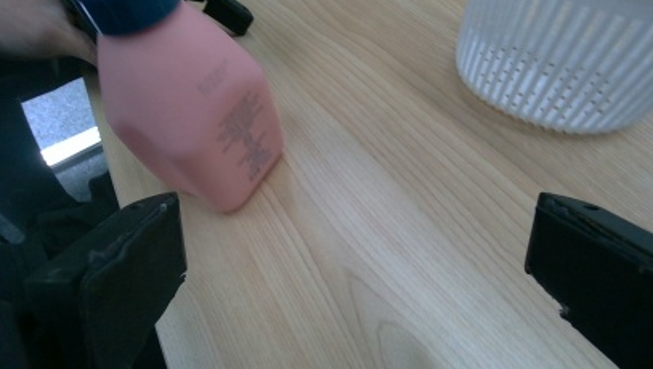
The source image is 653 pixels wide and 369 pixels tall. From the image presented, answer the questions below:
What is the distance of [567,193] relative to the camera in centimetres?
19.7

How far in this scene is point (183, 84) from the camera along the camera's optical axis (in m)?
0.15

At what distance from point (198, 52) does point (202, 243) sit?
11.0cm

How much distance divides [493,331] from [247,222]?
14.2 centimetres

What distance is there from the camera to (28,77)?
295 millimetres

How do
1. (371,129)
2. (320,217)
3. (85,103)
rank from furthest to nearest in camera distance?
(85,103)
(371,129)
(320,217)

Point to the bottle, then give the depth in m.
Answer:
(188, 111), 0.151 m

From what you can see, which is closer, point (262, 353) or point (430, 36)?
point (262, 353)

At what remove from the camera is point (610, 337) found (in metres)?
0.07

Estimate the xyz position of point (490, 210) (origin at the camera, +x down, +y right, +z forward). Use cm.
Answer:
(1.5, 9.2, 19.6)

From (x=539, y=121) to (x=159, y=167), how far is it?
0.737ft

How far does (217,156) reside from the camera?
0.17 m

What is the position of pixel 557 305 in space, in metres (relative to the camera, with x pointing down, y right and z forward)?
(0.058, 0.110, 0.166)

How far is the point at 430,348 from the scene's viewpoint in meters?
0.16

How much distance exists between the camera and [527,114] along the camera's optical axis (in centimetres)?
21.5

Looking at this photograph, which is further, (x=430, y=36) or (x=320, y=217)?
(x=430, y=36)

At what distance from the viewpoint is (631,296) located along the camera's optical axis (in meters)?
0.06

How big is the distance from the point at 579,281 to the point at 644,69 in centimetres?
15.5
